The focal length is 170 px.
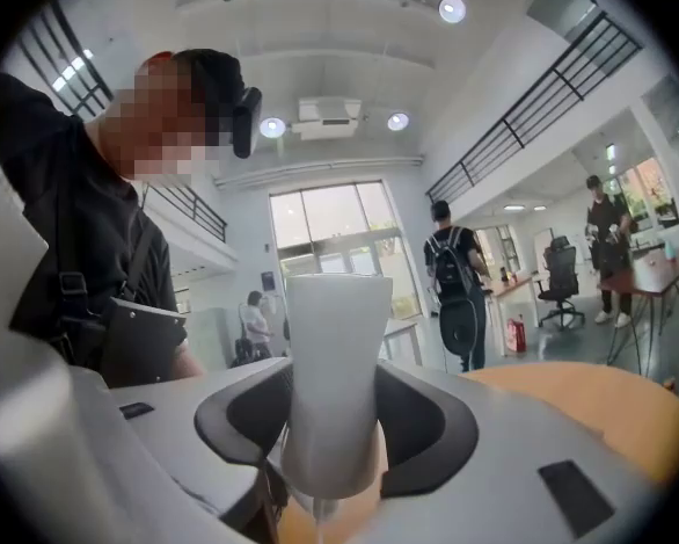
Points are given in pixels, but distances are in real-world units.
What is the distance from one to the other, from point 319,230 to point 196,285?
447.1 cm

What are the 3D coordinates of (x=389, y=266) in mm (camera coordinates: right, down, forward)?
(1822, -208, 6184)

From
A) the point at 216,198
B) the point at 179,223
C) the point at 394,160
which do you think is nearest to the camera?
the point at 179,223

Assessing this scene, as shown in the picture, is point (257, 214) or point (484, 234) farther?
point (484, 234)

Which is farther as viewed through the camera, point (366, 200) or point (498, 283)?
point (366, 200)

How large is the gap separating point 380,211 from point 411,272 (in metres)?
2.58

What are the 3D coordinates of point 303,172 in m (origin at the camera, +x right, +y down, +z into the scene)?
(-1.267, -3.487, 5.540)

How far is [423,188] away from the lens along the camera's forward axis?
6.56 metres

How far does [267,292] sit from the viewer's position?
4973 millimetres

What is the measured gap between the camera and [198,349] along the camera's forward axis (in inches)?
151.06

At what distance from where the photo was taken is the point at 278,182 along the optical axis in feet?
18.50

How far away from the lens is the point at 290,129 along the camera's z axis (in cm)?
452.3

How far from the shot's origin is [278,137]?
4.37 metres

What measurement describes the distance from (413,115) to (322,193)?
451.5 cm

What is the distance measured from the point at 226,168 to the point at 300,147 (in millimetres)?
2764

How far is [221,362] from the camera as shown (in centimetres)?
392.7

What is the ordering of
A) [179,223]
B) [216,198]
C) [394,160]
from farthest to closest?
[394,160], [216,198], [179,223]

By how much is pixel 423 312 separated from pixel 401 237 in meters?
2.88

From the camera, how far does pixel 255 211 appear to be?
17.568 ft

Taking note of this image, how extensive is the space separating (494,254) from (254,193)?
10507mm

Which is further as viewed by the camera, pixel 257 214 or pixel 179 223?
pixel 257 214

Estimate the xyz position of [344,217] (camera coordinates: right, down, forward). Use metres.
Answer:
(0.192, -1.981, 6.177)

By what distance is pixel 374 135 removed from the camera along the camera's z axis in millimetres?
5690
